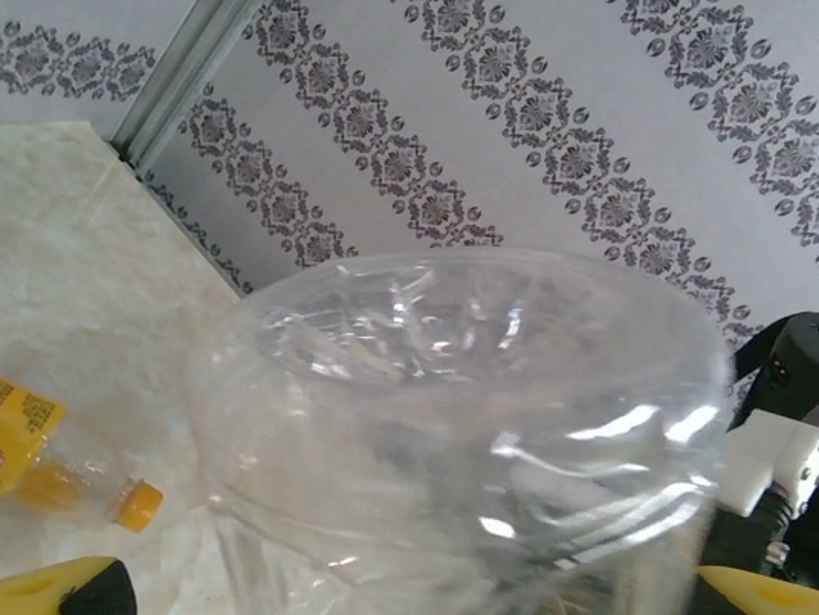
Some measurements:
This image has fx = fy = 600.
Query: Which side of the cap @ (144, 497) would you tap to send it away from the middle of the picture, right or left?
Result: right
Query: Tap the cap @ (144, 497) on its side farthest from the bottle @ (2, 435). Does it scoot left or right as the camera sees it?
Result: left
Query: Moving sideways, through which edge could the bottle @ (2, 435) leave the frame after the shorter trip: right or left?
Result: left
